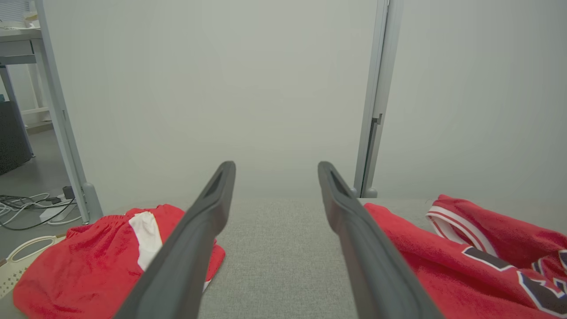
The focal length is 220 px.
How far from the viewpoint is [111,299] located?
22.0cm

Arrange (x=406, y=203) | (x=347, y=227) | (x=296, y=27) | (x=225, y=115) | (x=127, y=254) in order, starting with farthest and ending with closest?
1. (x=225, y=115)
2. (x=296, y=27)
3. (x=406, y=203)
4. (x=127, y=254)
5. (x=347, y=227)

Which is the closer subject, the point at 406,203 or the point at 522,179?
the point at 406,203

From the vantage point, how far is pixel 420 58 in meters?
0.61

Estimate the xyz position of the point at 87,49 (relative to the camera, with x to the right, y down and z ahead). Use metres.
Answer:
(-0.574, -0.308, 0.605)

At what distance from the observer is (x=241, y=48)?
60.8cm

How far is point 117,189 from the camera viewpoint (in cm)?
76.1

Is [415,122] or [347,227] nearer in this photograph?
[347,227]

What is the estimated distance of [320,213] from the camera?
0.41m

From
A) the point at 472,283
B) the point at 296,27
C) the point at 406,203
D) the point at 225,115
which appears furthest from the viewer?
the point at 225,115

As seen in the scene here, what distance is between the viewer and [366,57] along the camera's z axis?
2.011 feet

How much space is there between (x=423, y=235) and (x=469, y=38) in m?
0.66

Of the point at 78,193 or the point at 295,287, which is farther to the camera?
the point at 78,193

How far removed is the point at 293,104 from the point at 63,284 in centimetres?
59.2

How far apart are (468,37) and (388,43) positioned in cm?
22.8

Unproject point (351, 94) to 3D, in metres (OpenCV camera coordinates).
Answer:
(0.204, -0.178, 0.647)

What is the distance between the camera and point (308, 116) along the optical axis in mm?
669

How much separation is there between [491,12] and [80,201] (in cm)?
146.2

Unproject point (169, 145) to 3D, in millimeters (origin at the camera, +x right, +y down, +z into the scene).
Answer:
(-372, -29, 703)

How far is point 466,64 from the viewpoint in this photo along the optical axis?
1.998 ft

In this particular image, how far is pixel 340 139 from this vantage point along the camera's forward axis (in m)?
0.69

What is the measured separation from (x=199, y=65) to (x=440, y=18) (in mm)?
689

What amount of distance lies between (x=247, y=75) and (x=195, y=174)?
373mm
